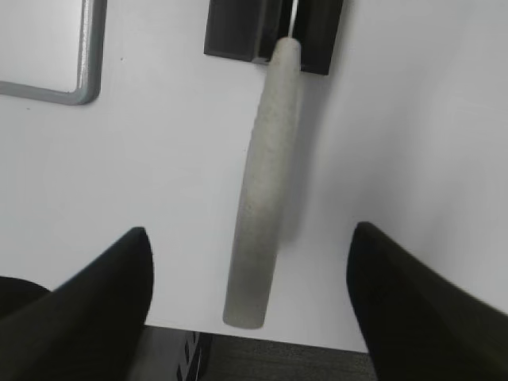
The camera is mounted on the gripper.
Operator: Horizontal and vertical move so the jaws point at the black holder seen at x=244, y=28? Report lengths in cm. Just the number. Use signs: + is right and up.
Robot: [-0.2, +5.7]
Operator: The black holder: still ahead of the fingertips after they advance 40 centimeters in the direction they face? Yes or no?
Robot: no
